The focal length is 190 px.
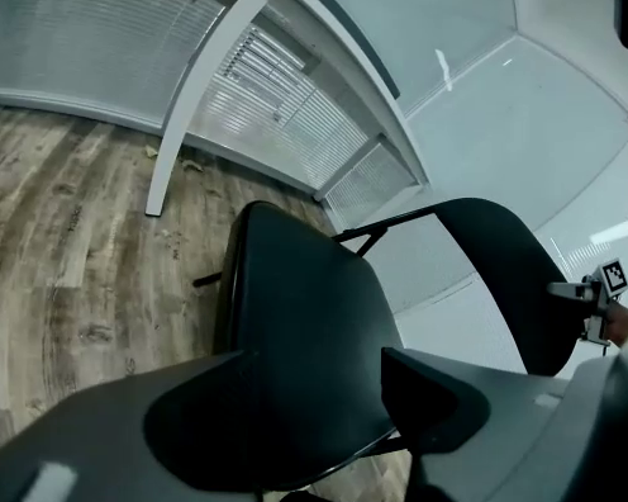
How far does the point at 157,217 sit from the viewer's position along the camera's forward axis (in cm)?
55.9

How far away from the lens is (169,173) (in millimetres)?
458

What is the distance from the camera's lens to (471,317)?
84.8 cm

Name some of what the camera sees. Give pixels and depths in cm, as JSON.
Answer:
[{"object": "seat", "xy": [294, 306], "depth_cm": 22.5}]

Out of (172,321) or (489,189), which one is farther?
(489,189)

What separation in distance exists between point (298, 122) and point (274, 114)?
0.523 ft

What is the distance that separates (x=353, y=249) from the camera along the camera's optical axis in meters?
1.383

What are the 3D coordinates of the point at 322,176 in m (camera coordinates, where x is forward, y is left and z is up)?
(1.512, -0.066, 0.609)

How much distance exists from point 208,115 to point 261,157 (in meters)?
0.435

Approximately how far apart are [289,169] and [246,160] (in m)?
0.347

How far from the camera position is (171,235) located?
567 millimetres

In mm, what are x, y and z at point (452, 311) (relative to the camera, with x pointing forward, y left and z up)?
(925, -802, -343)

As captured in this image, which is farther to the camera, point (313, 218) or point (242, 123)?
point (313, 218)

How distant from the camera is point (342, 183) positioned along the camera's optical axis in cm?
155.2

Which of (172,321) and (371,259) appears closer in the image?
(172,321)

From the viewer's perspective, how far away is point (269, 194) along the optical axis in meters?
1.140

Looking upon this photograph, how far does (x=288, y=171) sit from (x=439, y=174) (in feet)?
3.461

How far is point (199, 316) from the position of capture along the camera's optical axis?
1.617 ft
